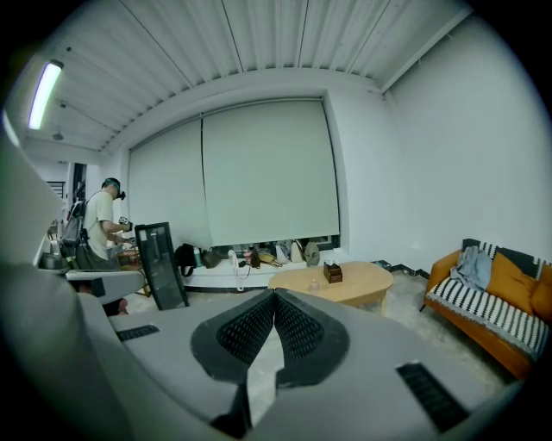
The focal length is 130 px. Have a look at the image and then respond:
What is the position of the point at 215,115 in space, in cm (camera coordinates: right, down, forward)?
(-89.0, -157.4, 151.5)

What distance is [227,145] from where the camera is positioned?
1557 millimetres

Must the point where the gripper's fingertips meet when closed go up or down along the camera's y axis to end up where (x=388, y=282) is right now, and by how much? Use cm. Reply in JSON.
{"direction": "down", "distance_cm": 38.7}

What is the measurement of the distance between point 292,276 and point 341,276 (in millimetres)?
396

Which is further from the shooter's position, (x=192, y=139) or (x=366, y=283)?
(x=192, y=139)

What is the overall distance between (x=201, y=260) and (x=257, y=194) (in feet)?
3.792

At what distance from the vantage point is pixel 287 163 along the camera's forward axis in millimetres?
1574

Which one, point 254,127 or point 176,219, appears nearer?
point 254,127

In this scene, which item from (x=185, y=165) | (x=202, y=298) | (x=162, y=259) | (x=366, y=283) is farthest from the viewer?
(x=185, y=165)

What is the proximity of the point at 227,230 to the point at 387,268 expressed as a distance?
6.682 feet

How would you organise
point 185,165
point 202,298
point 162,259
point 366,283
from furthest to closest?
point 185,165 → point 202,298 → point 162,259 → point 366,283

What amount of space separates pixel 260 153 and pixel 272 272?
1.496m

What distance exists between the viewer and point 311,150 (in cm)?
155.7

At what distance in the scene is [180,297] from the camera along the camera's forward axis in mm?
1211

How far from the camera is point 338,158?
1.469m

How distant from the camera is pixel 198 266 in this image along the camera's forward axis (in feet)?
5.115

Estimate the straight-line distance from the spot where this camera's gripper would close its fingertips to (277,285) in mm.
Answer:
951

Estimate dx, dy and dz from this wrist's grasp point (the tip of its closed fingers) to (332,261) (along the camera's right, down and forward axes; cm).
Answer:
(46.3, 26.3, 86.4)

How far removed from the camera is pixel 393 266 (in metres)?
1.425

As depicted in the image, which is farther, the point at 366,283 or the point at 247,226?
the point at 247,226

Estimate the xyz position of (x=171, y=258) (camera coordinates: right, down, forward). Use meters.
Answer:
(-1.110, 0.395, 1.149)

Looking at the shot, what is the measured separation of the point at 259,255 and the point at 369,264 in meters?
1.276

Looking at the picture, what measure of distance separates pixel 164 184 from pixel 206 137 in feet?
3.221

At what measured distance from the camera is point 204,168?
5.211ft

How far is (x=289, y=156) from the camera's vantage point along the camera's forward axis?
1566 millimetres

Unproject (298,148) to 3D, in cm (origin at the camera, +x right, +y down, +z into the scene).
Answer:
(30.6, -95.7, 155.6)

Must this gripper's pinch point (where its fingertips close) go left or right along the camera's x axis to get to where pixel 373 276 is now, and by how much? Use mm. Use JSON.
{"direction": "right", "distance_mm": 771}
